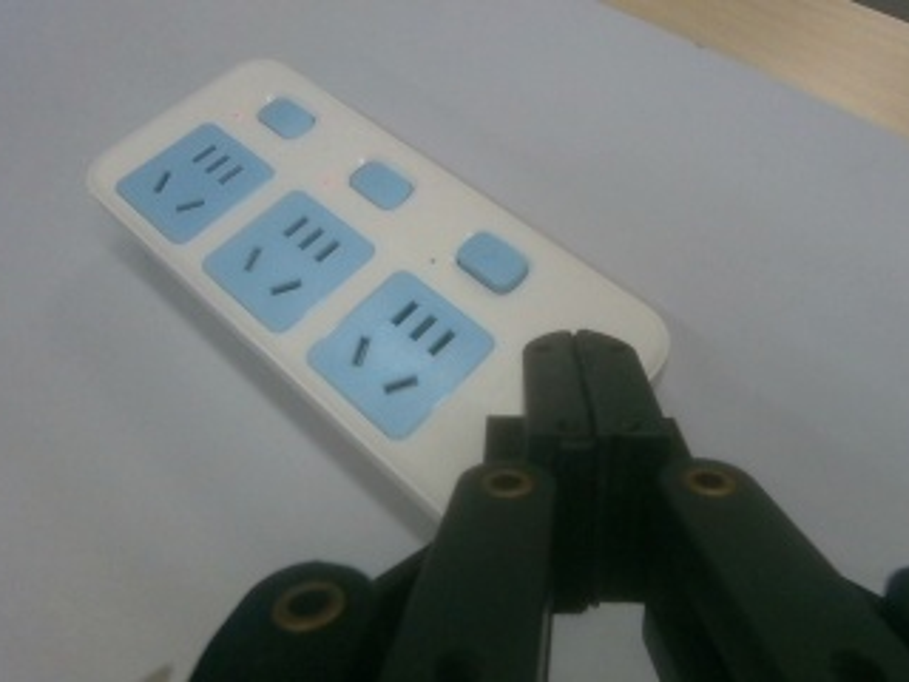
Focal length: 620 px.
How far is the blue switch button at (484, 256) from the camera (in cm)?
16.4
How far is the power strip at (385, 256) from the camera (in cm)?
16.8
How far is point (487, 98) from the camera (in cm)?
22.7
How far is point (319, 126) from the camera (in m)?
0.183
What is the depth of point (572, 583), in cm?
8.2
